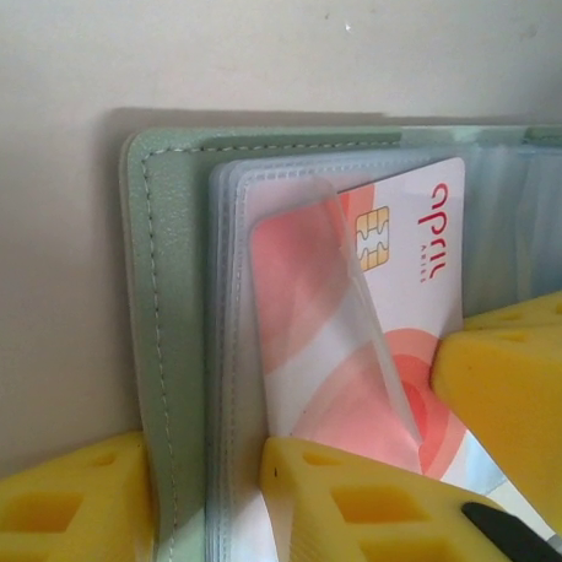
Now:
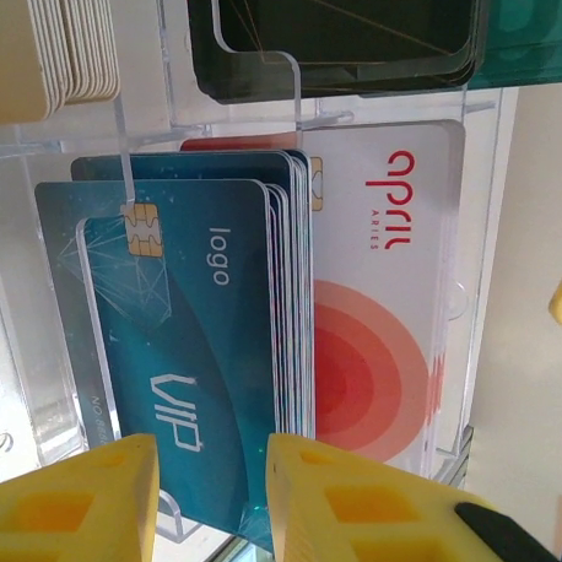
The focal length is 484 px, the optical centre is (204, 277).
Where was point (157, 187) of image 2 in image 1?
moved
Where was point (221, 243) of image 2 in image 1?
moved
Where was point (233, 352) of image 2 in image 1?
moved
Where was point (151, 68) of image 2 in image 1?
out of view
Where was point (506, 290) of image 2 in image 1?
out of view
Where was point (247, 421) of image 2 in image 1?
moved
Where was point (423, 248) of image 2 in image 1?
moved
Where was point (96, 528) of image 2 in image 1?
on the gripper
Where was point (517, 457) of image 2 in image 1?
out of view
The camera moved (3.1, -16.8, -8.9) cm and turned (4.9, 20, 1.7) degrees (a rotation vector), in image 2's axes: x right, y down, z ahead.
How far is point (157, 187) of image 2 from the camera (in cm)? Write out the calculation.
Same point in image 1: it moved, so can't triangulate
Depth: about 9.1 cm
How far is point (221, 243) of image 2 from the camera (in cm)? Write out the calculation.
Same point in image 1: it moved, so can't triangulate
Depth: about 8.9 cm
